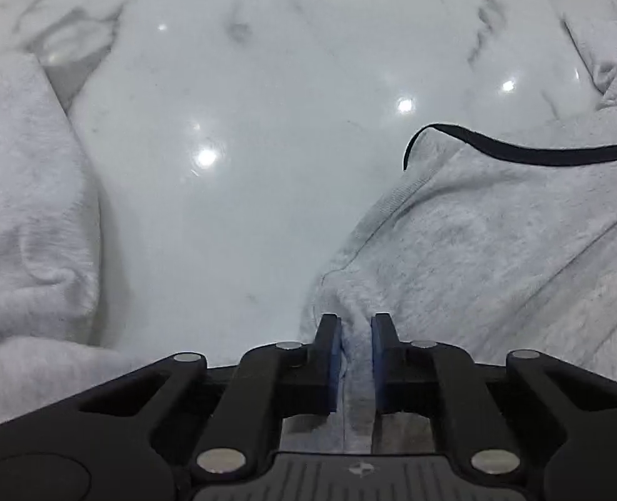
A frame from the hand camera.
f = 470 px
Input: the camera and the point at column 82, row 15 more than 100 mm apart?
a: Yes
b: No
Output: a: Yes
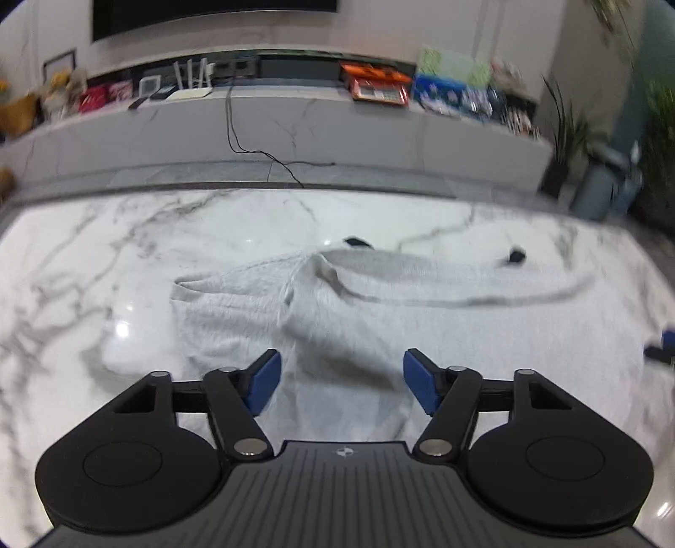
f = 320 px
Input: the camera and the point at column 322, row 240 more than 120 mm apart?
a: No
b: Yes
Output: b: Yes
